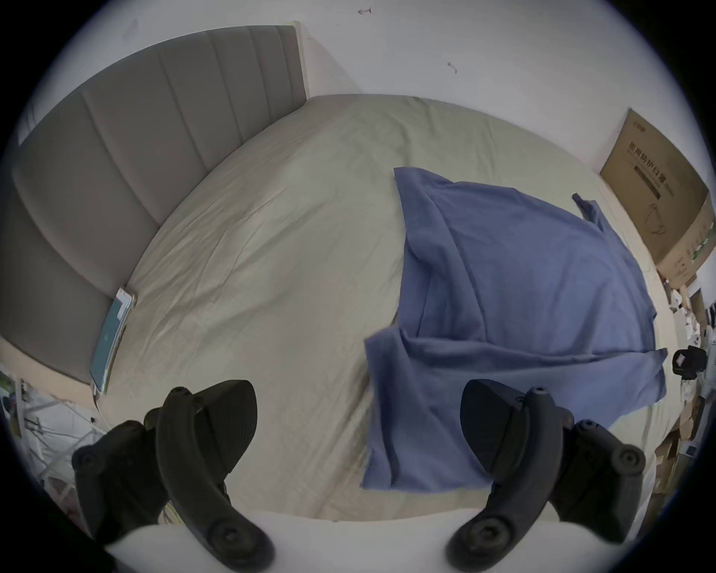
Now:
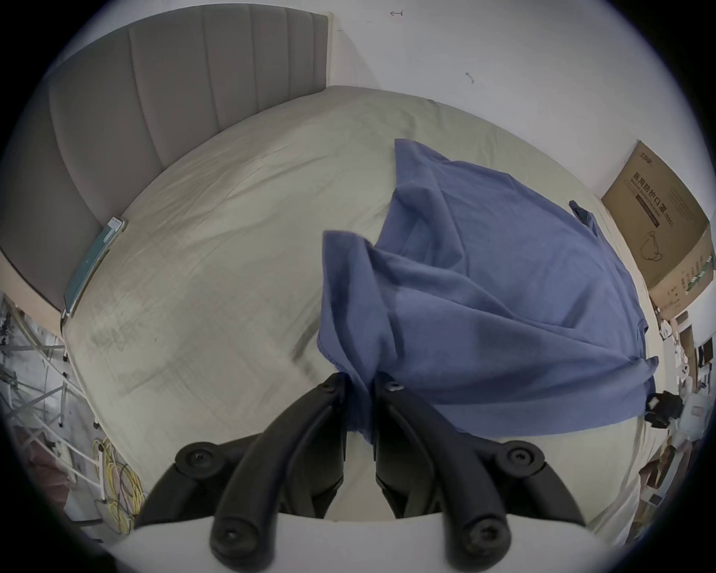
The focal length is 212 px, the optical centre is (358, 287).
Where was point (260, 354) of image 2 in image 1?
[311, 433]
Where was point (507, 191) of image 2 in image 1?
[513, 208]
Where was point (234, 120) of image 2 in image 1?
[220, 158]
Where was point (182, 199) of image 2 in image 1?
[188, 269]
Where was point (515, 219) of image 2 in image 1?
[524, 243]
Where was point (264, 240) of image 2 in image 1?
[287, 321]
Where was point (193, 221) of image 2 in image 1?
[208, 299]
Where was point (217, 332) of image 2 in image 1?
[267, 417]
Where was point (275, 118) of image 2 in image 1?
[262, 151]
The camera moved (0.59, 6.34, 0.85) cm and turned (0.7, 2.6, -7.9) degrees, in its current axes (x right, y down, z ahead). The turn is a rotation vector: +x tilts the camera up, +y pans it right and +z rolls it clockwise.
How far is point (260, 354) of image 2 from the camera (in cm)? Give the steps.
Same point in image 1: (311, 433)
Lens distortion: too large to triangulate
Estimated depth ≈ 12.4 cm
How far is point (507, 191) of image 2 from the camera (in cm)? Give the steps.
Same point in image 1: (513, 208)
Lens distortion: too large to triangulate
Estimated depth ≈ 25.0 cm
